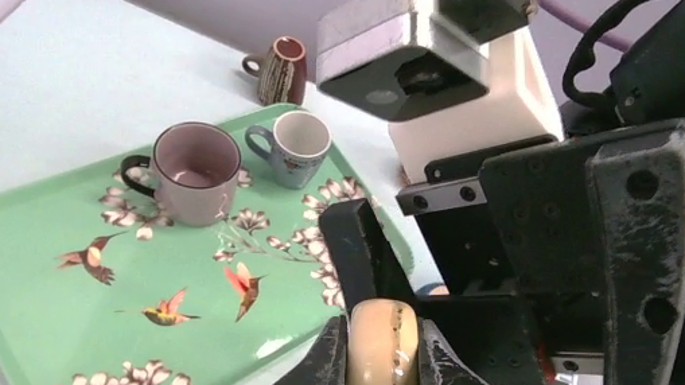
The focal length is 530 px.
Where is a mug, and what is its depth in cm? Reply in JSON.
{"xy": [194, 162], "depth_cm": 62.0}
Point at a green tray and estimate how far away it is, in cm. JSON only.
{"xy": [81, 353], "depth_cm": 52.3}
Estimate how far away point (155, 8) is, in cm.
80.2
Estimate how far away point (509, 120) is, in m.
0.170
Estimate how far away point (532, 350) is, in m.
0.203
